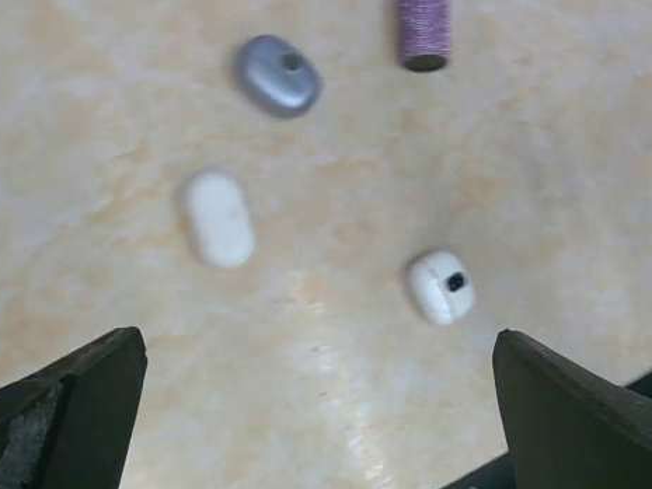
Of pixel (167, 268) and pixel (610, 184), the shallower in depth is pixel (167, 268).
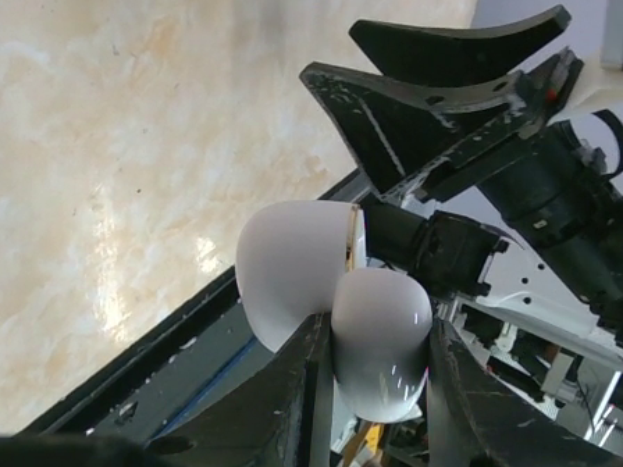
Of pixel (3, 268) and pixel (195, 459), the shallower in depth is pixel (195, 459).
